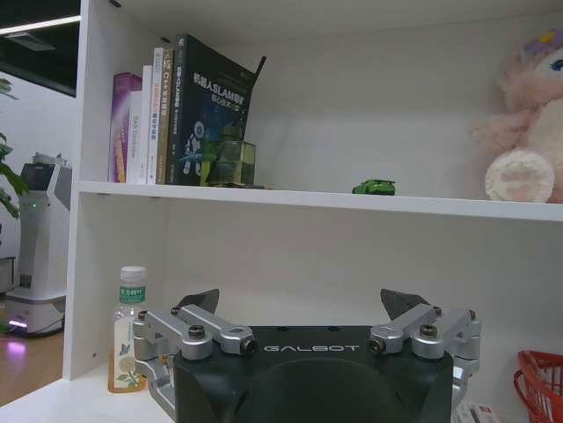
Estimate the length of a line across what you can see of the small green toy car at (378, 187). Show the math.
Real size: about 5.5 cm
Edges: (356, 186), (394, 188)
Apparent size = sqrt((394 - 356)^2 + (188 - 186)^2) = 38 px
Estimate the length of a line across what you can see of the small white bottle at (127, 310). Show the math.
Real size: about 20.5 cm
Edges: (127, 266), (127, 391)
Apparent size = 391 - 266 = 125 px
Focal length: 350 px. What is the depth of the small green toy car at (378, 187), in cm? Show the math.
Distance from the camera = focal length * real size / apparent size = 350 * 5.5 / 38 = 50.7 cm
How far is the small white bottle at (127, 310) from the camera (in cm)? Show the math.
Distance from the camera = focal length * real size / apparent size = 350 * 20.5 / 125 = 57.4 cm
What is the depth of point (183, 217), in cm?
79.5
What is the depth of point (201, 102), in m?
0.622
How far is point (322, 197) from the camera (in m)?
0.445
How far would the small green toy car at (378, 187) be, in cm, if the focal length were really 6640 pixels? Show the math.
Distance from the camera = focal length * real size / apparent size = 6640 * 5.5 / 38 = 961.1 cm
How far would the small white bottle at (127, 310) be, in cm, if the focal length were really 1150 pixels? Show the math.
Distance from the camera = focal length * real size / apparent size = 1150 * 20.5 / 125 = 188.6 cm
